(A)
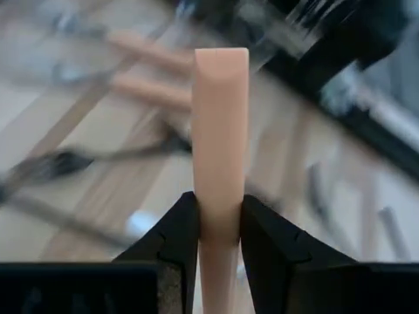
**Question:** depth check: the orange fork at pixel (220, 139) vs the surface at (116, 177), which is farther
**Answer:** Farther: the surface at (116, 177)

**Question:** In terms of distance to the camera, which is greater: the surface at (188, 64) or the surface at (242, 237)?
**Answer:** That would be the surface at (188, 64).

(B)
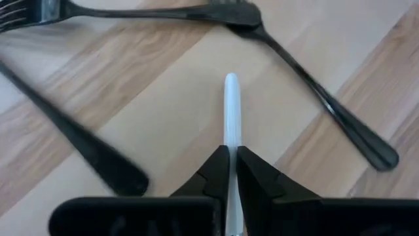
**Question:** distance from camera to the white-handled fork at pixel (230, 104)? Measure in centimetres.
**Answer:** Around 12.6 centimeters.

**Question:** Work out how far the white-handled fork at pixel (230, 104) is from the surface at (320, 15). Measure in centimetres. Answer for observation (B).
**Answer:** Close to 9.0 centimeters.

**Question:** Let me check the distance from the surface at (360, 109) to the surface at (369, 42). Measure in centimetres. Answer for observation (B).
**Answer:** My estimate is 4.9 centimeters.

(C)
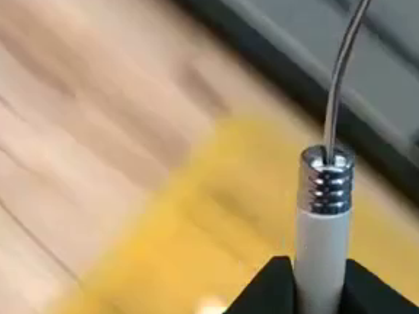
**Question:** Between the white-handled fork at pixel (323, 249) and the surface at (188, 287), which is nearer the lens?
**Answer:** I'd say the white-handled fork at pixel (323, 249).

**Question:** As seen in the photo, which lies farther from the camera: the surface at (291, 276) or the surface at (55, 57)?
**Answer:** My answer is the surface at (55, 57).

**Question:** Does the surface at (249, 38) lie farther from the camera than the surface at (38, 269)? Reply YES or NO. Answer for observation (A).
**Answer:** YES

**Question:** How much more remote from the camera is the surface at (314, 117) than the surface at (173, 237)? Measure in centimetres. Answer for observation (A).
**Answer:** 38.0 centimeters, approximately.

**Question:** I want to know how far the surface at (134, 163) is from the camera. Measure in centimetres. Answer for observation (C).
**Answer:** Its depth is about 26.1 centimeters.

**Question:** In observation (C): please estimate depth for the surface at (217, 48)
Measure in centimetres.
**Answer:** 31.7 centimeters.

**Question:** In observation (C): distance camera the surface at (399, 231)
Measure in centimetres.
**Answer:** 28.9 centimeters or so.

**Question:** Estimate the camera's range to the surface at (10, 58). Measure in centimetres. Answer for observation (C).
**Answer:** It's 26.9 centimeters away.

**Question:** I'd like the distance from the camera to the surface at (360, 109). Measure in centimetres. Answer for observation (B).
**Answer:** Somewhere near 13.1 centimeters.

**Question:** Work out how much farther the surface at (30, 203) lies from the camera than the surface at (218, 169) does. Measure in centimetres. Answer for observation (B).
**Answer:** The surface at (30, 203) is 3.2 centimeters farther back.

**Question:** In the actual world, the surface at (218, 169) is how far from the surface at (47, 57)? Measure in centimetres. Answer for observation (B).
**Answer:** It comes to 12.5 centimeters.

